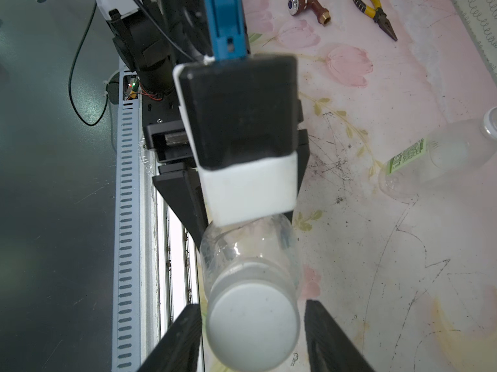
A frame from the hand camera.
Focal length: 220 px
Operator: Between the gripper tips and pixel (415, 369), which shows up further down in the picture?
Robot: In the picture, pixel (415, 369) appears further down.
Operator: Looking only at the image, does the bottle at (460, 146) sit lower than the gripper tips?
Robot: No.
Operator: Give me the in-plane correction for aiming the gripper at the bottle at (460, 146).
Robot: 259 millimeters right and 12 millimeters up to line up with the bottle at (460, 146).
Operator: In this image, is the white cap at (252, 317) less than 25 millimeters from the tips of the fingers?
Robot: Yes
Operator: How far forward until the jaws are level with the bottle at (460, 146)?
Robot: That'd be 205 millimeters.
